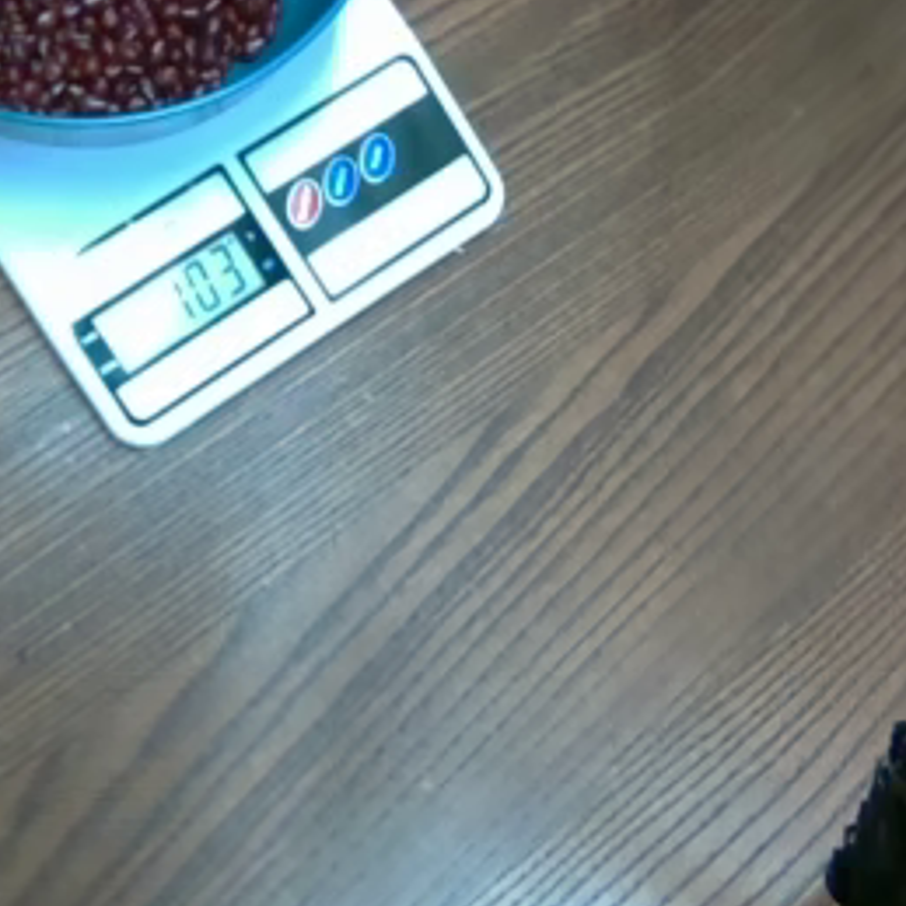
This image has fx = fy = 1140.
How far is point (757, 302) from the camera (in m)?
0.41
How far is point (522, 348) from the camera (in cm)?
38.9
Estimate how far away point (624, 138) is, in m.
0.41
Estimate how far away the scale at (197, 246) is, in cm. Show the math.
Actual size ≈ 15.2 cm
Opposite edges: (8, 274), (399, 16)
Size in the image = √((399 - 8)² + (274 - 16)²) = 468 px
Depth = focal length · actual size / size in the image = 1140 · 15.2 / 468 = 37.0 cm
